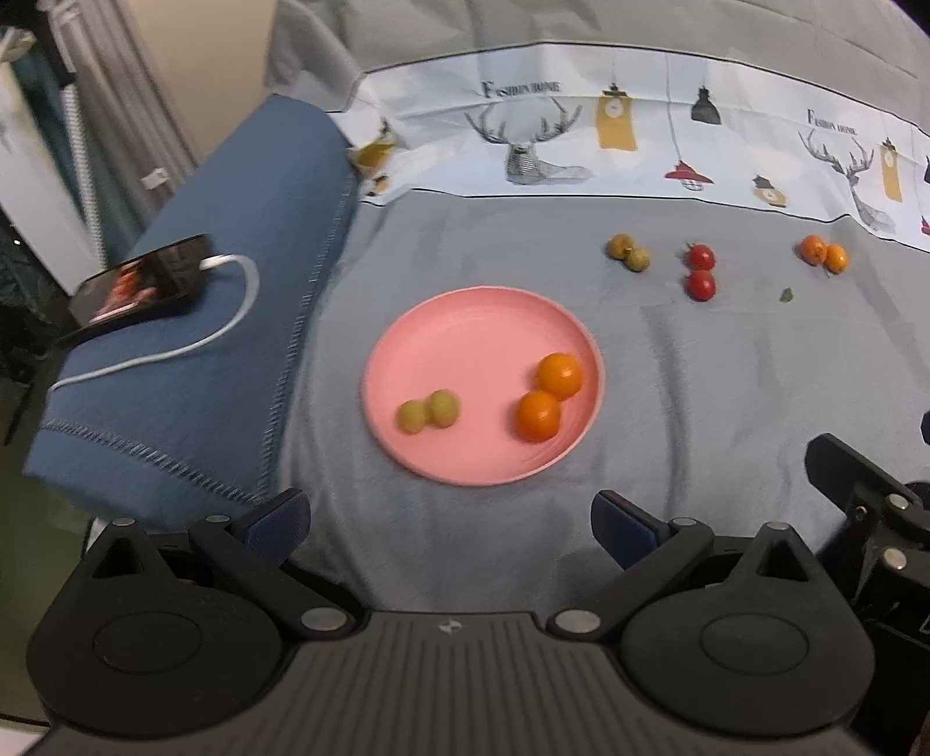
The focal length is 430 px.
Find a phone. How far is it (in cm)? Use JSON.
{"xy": [156, 284], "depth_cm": 27.0}
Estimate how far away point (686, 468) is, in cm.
30.4
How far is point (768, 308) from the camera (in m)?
0.381
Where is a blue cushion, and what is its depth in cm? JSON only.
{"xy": [172, 442], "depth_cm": 23.9}
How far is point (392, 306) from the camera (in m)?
0.434
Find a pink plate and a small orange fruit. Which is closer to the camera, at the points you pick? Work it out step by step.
Pink plate: at (479, 342), depth ≈ 39.8 cm
Small orange fruit: at (537, 410), depth ≈ 32.3 cm
Compare the depths: 32.3 < 39.8
Closer: small orange fruit
